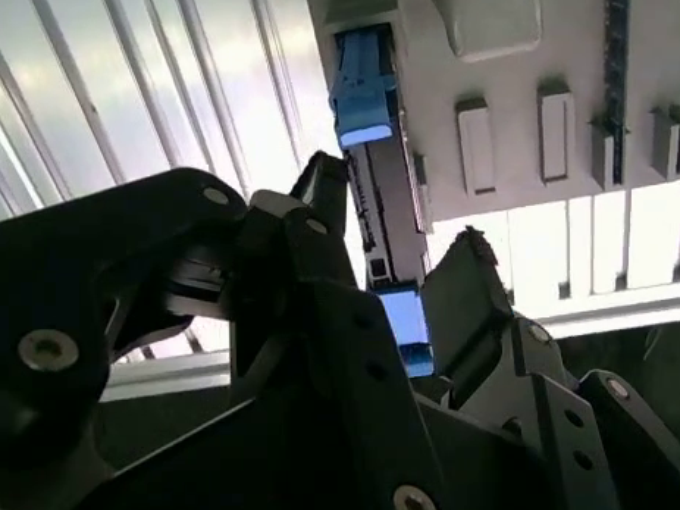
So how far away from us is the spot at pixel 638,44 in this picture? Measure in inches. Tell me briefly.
The spot at pixel 638,44 appears at a camera distance of 12.4in.
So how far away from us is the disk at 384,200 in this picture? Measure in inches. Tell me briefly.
The disk at 384,200 appears at a camera distance of 8.2in.
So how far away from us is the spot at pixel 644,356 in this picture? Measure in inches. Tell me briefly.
The spot at pixel 644,356 appears at a camera distance of 59.9in.
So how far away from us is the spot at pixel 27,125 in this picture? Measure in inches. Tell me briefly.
The spot at pixel 27,125 appears at a camera distance of 14.4in.
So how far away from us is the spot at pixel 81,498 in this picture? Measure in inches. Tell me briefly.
The spot at pixel 81,498 appears at a camera distance of 2.4in.
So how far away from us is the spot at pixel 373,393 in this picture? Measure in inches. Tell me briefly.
The spot at pixel 373,393 appears at a camera distance of 3.0in.
